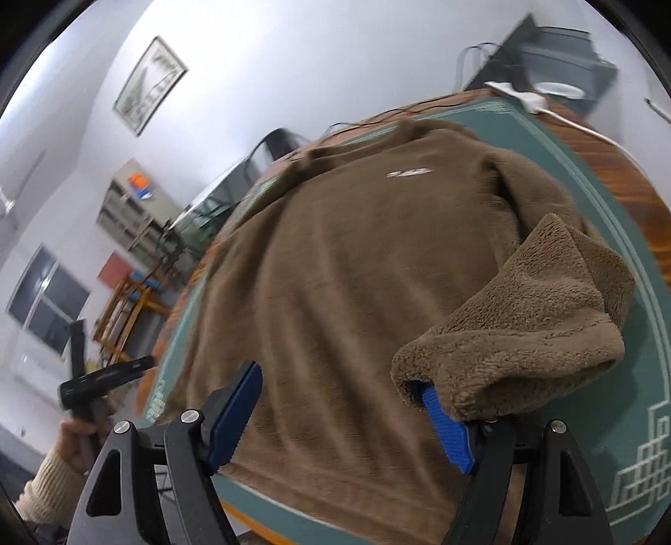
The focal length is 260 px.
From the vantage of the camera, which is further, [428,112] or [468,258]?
[428,112]

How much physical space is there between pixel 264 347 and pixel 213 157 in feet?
9.05

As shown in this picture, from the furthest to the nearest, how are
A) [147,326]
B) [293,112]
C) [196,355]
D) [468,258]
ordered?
[147,326]
[293,112]
[196,355]
[468,258]

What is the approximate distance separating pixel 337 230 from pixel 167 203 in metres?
3.41

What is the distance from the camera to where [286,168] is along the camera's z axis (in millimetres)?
495

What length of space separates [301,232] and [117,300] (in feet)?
10.44

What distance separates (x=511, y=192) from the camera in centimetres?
19.0

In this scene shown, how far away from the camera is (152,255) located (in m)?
3.11

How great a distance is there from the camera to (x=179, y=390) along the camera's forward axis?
0.31 meters

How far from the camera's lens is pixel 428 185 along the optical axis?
0.29 m

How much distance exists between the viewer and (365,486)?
14.0 cm

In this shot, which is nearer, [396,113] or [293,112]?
[396,113]

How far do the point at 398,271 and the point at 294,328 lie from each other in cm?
12.2

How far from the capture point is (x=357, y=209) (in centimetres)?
33.8

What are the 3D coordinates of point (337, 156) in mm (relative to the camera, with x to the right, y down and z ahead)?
(-6, -281, 471)

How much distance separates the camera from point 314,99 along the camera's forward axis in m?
1.64

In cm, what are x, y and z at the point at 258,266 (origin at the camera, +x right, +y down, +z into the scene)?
(-12.8, -4.5, 39.0)

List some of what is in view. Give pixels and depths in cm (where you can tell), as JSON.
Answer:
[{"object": "white power strip", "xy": [520, 97]}, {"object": "sweater", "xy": [356, 260], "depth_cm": 28.1}, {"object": "cream sleeve", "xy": [54, 478]}, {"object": "sleeve cuff", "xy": [524, 331]}]
